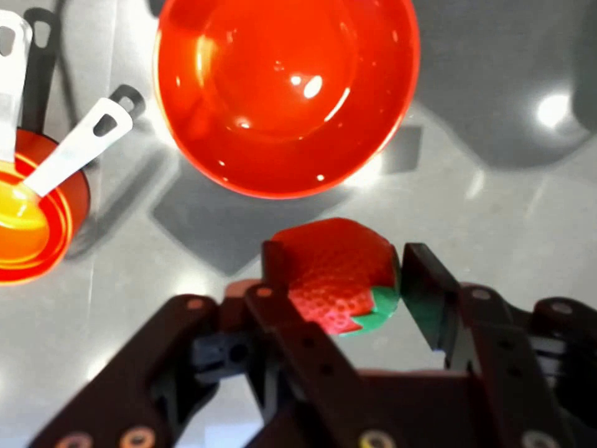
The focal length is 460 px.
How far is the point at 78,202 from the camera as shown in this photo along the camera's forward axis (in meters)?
0.276

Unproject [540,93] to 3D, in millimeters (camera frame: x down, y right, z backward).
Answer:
(-88, 161, -318)

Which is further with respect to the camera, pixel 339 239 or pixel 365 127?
pixel 365 127

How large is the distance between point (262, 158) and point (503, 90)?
167mm

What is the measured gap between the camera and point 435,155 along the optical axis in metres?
0.326

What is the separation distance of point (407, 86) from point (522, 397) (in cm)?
20.0

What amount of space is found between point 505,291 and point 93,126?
33.4cm

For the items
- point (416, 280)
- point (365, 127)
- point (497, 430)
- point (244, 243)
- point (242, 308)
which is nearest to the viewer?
point (497, 430)

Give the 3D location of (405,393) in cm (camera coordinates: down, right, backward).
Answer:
(3.4, 2.1, -9.2)

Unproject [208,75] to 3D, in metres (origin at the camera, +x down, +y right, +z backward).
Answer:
(-0.090, -0.054, -0.273)

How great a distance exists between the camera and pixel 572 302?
0.125 metres

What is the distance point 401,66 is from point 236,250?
167 millimetres

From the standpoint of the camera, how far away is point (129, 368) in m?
0.091

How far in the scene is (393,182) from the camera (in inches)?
13.01

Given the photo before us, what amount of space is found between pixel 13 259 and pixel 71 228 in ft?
0.165

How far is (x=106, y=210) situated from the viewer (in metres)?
0.306

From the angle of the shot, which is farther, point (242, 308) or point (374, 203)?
point (374, 203)

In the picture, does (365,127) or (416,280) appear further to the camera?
(365,127)

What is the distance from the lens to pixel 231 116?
288 millimetres

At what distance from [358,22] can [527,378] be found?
0.234m

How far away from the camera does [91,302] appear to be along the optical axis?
334 millimetres

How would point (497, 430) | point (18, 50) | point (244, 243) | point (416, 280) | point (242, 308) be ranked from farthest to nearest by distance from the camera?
point (244, 243)
point (18, 50)
point (416, 280)
point (242, 308)
point (497, 430)

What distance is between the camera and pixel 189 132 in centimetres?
25.6
